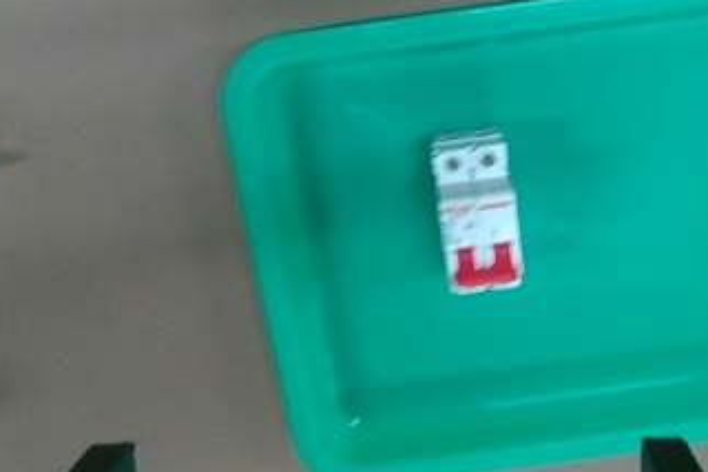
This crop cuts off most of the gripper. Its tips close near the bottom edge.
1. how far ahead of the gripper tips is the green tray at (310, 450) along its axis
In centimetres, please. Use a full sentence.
The forward distance from the fingertips along the gripper's axis to the green tray is 30.2 cm.
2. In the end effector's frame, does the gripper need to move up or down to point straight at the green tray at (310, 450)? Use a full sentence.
In the tool frame, pointing straight at the green tray at (310, 450) requires the gripper to move down.
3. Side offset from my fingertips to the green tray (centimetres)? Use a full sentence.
The lateral shift required before the jaws line up with the green tray is 6.2 cm to the left.
